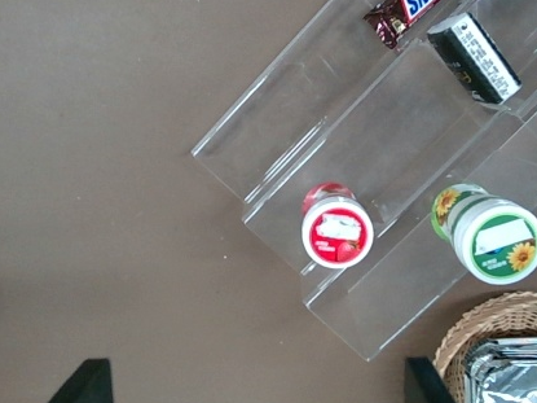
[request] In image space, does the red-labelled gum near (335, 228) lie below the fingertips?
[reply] No.
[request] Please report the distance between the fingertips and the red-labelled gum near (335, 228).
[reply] 0.235 m, roughly.
